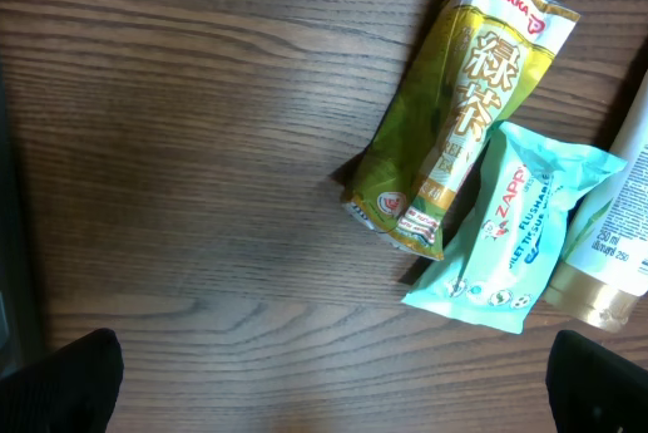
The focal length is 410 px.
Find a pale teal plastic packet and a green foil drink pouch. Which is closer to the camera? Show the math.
Pale teal plastic packet: at (480, 288), depth ≈ 23.2 cm
Green foil drink pouch: at (503, 29), depth ≈ 17.2 cm
Comparison: 17.2 < 23.2
Closer to the camera: green foil drink pouch
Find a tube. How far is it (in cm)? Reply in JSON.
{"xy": [639, 208], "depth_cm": 21.5}
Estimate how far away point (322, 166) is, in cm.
23.3
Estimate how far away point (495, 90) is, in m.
0.171
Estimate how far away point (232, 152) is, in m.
0.226
